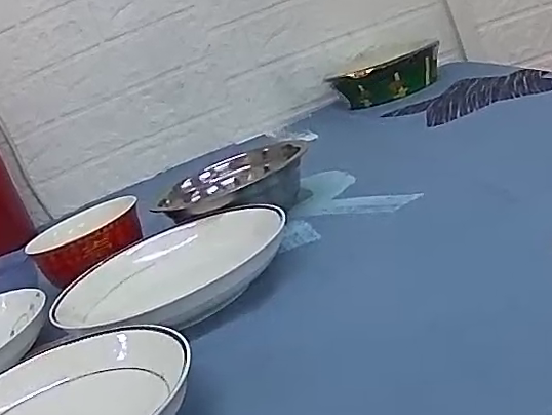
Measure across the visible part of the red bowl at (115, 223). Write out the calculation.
Real span ~ 9.7 cm
Opposite edges: (38, 267), (136, 207)
Span in pixels = sqrt((136 - 38)**2 + (267 - 207)**2) = 115 px
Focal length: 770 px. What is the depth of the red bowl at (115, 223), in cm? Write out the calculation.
Distance from the camera = focal length * real span / span in pixels = 770 * 9.7 / 115 = 64.9 cm
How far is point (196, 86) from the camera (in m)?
1.078
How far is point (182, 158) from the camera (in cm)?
111.0
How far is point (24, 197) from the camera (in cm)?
110.3
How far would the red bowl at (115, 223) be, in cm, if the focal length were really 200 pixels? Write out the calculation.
Distance from the camera = focal length * real span / span in pixels = 200 * 9.7 / 115 = 16.9 cm
